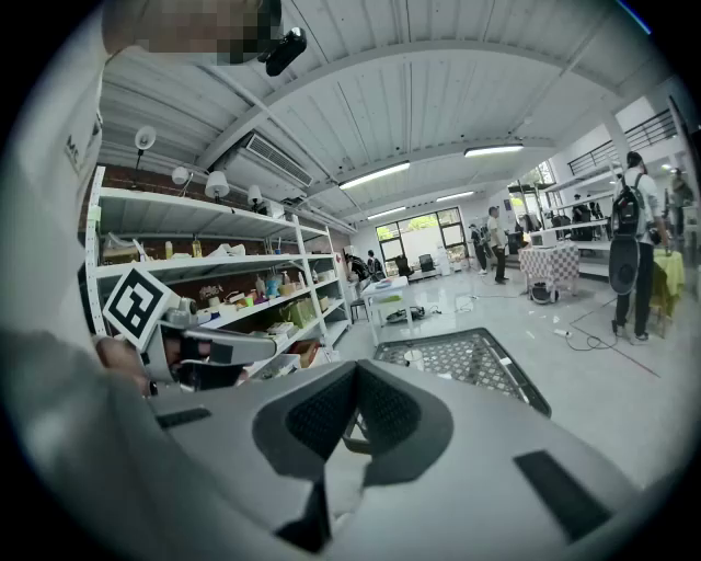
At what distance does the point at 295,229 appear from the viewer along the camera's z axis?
7.227 feet

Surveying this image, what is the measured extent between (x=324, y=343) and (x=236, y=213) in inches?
75.13

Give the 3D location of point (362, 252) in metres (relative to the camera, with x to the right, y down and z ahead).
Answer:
(0.222, -0.986, 6.252)

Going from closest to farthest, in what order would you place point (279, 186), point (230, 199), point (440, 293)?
point (230, 199) → point (279, 186) → point (440, 293)

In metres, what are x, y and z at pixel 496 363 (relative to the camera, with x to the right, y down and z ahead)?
(0.558, 0.338, 0.494)

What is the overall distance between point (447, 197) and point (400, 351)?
550.3 centimetres

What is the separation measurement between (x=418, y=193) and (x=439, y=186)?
642 millimetres

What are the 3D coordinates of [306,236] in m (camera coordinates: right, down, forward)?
(-0.869, -0.732, 2.748)

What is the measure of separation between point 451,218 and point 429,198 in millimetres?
1136

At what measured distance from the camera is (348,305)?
10.963 feet

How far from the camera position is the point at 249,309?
1177 mm

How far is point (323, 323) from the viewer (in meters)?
2.189

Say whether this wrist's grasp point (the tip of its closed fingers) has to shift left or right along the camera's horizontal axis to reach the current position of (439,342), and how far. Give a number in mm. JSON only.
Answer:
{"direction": "right", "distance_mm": 448}

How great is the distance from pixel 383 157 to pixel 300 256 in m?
2.313

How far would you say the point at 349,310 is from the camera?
3279 mm

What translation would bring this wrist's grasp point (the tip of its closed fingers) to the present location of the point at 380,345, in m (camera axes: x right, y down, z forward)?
(0.151, 0.345, 0.821)

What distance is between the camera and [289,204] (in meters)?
2.916

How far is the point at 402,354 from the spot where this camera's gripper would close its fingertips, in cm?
80.5

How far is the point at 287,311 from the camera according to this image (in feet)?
5.844

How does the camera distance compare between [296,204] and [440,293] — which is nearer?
[296,204]

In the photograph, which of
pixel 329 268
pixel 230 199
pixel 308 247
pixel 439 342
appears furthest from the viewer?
pixel 308 247

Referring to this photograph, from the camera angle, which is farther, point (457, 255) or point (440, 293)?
point (457, 255)

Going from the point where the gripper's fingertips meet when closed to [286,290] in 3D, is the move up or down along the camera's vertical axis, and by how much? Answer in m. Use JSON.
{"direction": "down", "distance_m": 0.076}

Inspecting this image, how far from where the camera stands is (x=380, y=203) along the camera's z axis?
4.596 m

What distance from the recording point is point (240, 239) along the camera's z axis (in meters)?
1.826

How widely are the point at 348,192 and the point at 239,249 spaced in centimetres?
319.8

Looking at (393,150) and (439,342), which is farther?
(393,150)
